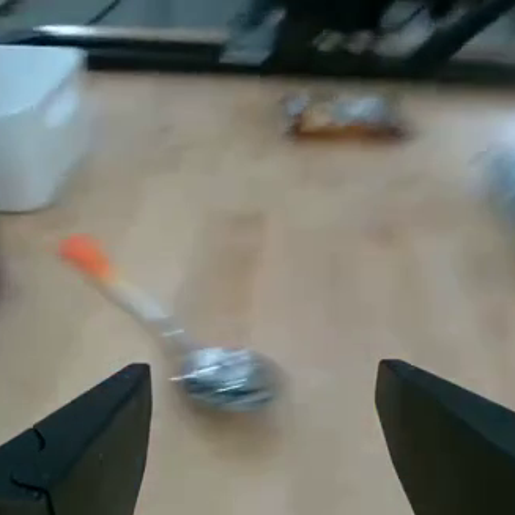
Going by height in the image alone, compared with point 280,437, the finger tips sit higher.
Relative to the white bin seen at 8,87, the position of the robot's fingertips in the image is lower.
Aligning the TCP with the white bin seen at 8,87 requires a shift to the left.
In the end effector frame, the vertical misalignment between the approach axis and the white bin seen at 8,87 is 7.0 centimeters up.
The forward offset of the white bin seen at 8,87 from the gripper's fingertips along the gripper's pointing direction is 38.3 centimeters.
